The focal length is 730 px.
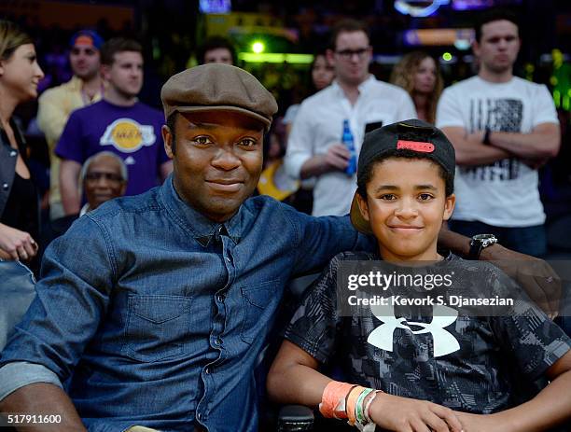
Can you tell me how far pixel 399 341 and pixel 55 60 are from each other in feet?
28.6

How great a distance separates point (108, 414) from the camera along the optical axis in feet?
6.77

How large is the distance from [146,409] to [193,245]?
1.60 feet

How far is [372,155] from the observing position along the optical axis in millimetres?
2293

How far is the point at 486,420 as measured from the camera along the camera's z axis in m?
1.98

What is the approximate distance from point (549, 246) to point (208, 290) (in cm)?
408

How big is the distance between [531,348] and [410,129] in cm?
74

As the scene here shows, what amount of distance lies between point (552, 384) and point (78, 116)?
11.2ft

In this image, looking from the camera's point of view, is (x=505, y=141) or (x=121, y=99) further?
(x=121, y=99)

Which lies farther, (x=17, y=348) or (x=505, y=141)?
(x=505, y=141)

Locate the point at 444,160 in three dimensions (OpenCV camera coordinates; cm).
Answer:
(49, -17, 226)

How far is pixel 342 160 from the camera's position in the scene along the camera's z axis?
4.04 m

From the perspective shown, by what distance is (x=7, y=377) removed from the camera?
190 cm

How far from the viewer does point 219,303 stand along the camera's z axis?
2148 millimetres

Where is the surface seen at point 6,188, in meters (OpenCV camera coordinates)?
(-1.20, -0.12, 3.14)

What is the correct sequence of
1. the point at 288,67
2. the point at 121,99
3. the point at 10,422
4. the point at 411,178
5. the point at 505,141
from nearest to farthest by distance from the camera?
the point at 10,422 → the point at 411,178 → the point at 505,141 → the point at 121,99 → the point at 288,67

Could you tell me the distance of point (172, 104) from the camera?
2.12 meters

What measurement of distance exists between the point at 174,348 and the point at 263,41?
1130 centimetres

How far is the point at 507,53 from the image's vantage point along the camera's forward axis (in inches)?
156

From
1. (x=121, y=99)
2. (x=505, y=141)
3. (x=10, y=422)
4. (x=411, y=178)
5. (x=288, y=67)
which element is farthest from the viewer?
(x=288, y=67)

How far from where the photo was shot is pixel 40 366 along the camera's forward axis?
1.92m

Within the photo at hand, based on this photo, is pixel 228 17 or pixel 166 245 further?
pixel 228 17

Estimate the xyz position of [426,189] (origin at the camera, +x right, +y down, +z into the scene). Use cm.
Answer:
(43, -8, 223)
